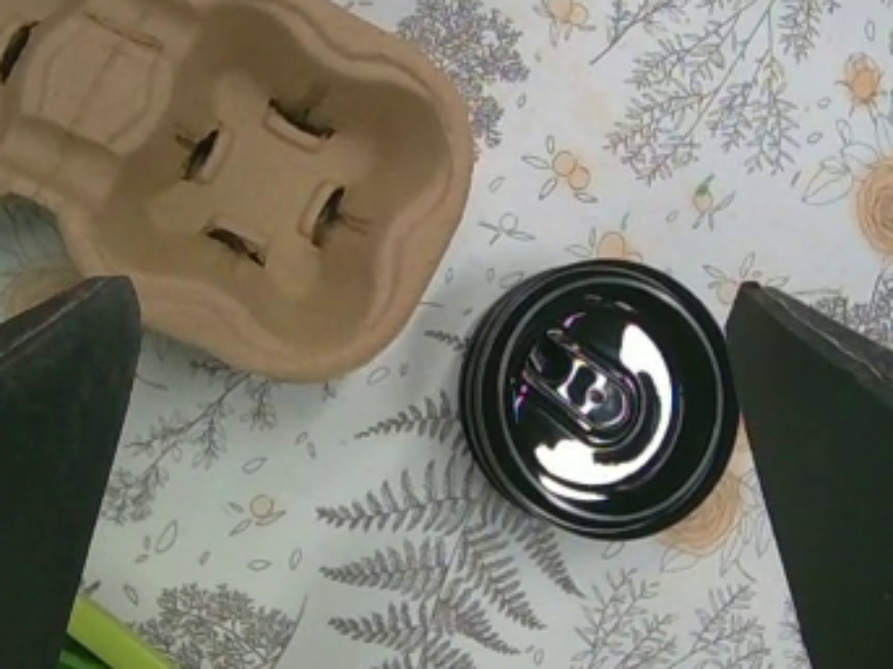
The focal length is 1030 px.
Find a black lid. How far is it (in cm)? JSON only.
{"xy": [600, 407], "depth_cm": 33.8}
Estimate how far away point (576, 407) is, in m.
0.336
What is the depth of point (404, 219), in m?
0.297
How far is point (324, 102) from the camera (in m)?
0.318
